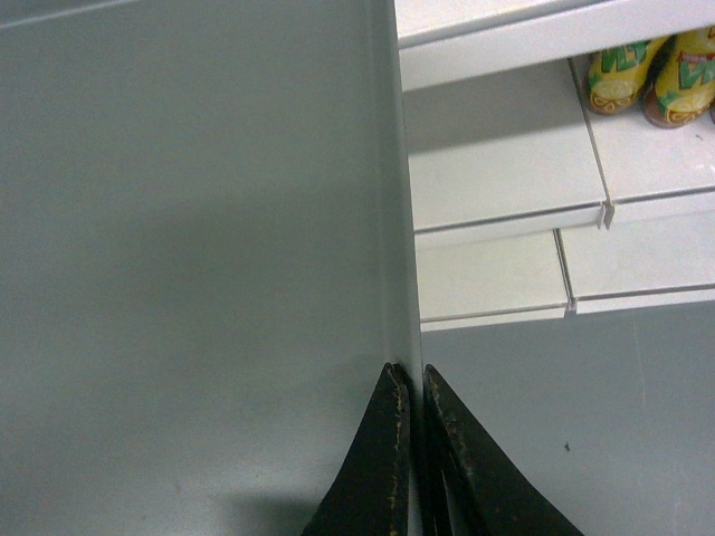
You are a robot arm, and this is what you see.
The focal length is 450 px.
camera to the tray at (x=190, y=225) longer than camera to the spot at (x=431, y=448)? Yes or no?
yes
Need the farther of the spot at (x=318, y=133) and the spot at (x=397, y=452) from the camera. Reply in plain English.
The spot at (x=318, y=133) lies farther out.
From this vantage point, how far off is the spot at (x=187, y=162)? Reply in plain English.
Its depth is about 5.4 inches.
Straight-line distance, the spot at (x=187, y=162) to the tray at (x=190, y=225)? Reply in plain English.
0.8 inches or so.
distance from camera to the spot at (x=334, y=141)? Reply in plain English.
I'd estimate 5.1 inches.
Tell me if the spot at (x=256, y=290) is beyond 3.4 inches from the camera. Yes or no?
yes
